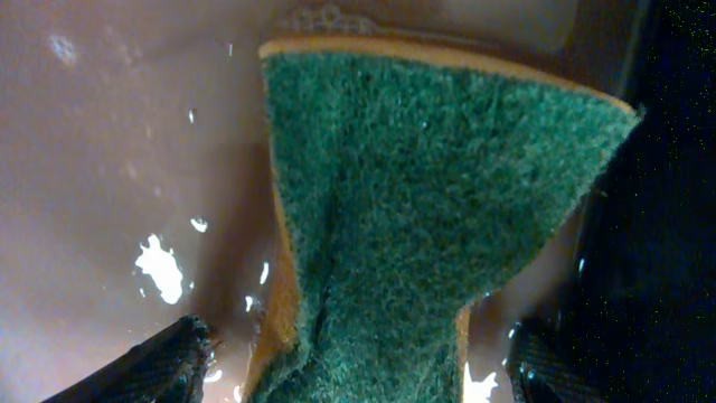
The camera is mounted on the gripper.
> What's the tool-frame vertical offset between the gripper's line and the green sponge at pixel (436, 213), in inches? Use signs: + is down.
-1.5
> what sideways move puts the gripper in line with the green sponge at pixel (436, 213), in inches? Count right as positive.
+0.7
